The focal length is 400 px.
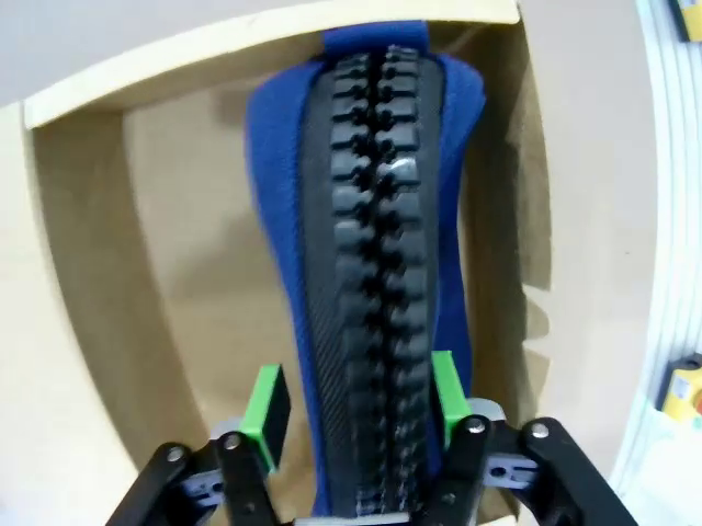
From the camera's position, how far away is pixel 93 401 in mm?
136

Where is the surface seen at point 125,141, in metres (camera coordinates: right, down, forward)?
(-0.124, -0.070, 0.186)

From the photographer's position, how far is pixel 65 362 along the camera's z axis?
5.14 inches

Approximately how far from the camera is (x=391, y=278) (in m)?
0.086

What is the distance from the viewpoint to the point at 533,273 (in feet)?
0.472

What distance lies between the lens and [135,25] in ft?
0.554

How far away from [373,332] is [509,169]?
98 mm

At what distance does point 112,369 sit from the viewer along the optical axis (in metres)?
0.150

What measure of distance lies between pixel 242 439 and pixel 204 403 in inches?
5.98

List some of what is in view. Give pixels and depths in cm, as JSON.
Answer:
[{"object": "navy pouch", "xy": [373, 219], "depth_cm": 8.4}]

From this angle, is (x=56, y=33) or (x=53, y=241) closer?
(x=53, y=241)

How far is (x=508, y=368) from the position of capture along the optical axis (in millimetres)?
177

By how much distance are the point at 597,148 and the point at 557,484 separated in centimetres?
20.5

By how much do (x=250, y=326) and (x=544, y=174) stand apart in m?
0.170

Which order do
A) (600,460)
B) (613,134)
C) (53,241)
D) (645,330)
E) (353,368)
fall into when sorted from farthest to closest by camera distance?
(600,460) > (645,330) > (613,134) > (53,241) > (353,368)

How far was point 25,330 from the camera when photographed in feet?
0.415

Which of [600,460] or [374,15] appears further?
[600,460]

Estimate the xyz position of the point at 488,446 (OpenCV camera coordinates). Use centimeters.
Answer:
(3.6, 4.6, 9.2)
